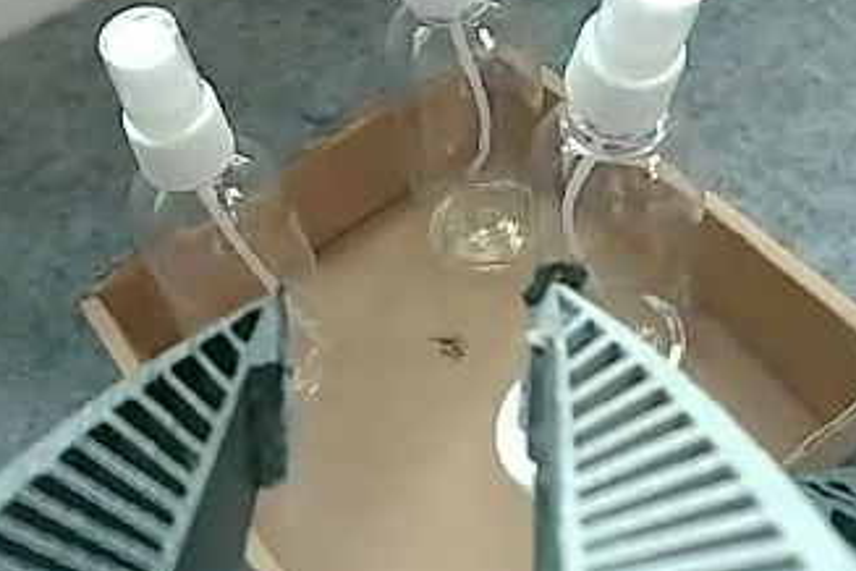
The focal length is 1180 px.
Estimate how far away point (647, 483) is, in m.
0.103
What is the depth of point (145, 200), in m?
0.283
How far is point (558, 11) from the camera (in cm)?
43.3
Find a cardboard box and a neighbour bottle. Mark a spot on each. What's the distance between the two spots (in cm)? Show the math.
Cardboard box: at (393, 540), depth ≈ 31.2 cm
Neighbour bottle: at (221, 234), depth ≈ 28.8 cm
Offset in the image plane ≈ 9.3 cm
Depth offset = 31.2 - 28.8 = 2.4 cm
Distance = sqrt(offset in the image plane^2 + depth offset^2) = sqrt(9.3^2 + 2.4^2) = 9.6 cm
